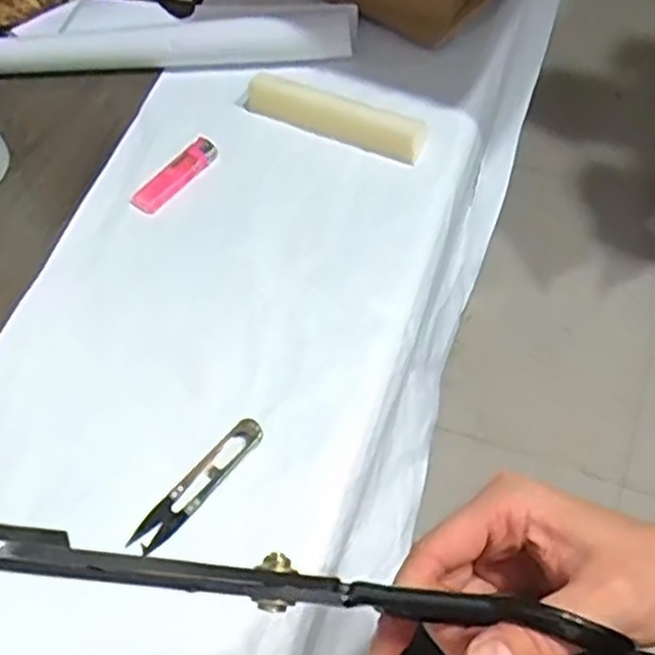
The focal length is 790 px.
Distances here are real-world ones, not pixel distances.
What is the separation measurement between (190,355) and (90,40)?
0.330m

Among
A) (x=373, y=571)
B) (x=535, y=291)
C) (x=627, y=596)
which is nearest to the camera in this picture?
(x=627, y=596)

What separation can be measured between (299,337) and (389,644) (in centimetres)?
26.8

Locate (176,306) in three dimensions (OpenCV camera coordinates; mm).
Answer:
(-107, -15, 555)

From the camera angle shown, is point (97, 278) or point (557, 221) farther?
point (557, 221)

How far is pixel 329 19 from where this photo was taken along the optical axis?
0.665m

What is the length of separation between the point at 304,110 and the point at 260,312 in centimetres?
18.9

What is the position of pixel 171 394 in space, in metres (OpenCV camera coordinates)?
(-0.104, 0.045, 0.523)

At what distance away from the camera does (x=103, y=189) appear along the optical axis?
2.044 ft

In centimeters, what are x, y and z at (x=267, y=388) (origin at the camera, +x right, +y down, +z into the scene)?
(-4.1, 4.1, 53.1)

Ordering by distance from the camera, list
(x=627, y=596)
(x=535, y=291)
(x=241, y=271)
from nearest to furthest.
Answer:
(x=627, y=596)
(x=241, y=271)
(x=535, y=291)

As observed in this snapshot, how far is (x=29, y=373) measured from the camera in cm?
52.2

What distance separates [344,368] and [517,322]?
90.4cm

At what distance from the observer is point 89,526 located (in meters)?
0.461

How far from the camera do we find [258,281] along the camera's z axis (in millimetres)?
559

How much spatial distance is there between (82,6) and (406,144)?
0.328 m

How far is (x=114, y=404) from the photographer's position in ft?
1.681

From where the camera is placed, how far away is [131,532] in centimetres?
46.4

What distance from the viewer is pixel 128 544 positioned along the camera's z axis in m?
0.460

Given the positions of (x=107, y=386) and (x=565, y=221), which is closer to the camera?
(x=107, y=386)

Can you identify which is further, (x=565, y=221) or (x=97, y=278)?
(x=565, y=221)

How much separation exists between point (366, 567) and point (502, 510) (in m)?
0.192

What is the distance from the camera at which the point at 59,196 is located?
632mm
